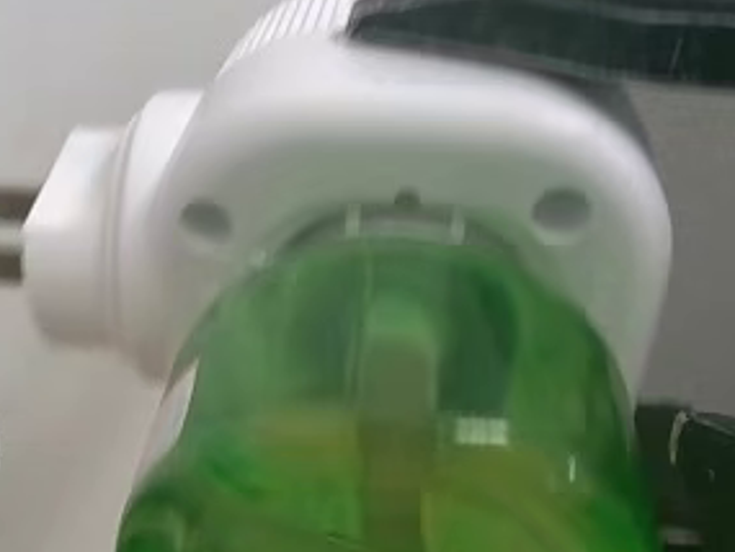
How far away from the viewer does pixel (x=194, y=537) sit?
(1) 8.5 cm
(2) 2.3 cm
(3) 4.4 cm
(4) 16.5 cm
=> (1)
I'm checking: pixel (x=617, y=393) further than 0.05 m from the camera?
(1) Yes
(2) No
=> (1)
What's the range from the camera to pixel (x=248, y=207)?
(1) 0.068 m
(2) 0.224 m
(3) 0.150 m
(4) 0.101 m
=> (4)
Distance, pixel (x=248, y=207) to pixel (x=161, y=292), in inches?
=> 0.6 in.
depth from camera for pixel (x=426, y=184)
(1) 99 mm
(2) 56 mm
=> (1)
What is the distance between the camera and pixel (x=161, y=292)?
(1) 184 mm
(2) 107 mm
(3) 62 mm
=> (2)
